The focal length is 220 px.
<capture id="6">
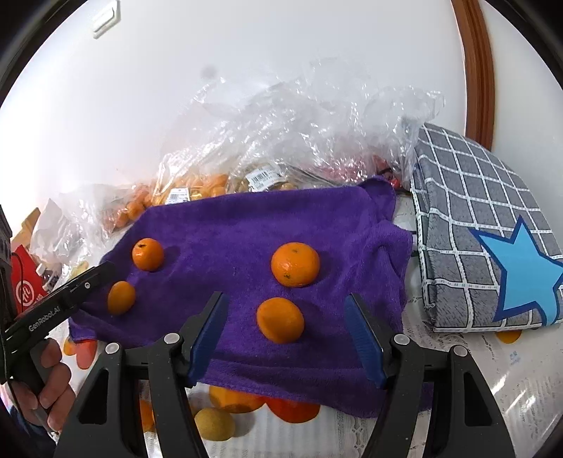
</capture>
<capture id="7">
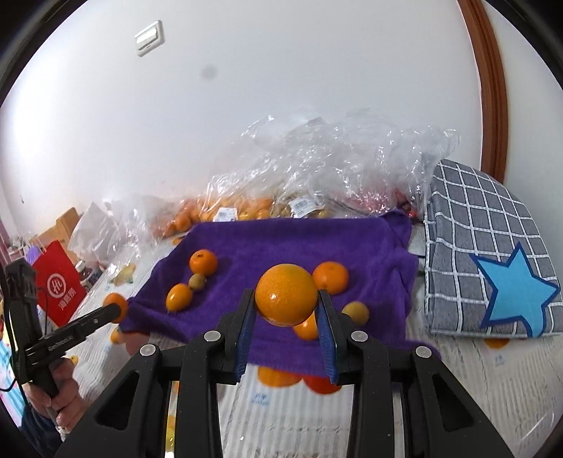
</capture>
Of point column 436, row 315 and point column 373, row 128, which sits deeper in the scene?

point column 373, row 128

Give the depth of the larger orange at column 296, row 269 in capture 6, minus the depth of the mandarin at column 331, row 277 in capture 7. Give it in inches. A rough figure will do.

-2 inches

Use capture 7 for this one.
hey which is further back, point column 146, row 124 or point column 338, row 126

point column 146, row 124

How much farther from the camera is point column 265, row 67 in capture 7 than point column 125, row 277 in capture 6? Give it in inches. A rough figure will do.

5 inches

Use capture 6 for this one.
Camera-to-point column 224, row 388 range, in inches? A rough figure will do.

5 inches

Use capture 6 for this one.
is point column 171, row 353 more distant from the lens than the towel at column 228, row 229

no

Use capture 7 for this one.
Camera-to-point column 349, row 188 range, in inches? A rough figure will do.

14 inches

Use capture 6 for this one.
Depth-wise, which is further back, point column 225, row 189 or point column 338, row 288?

point column 225, row 189

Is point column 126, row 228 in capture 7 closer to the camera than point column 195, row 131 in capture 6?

no

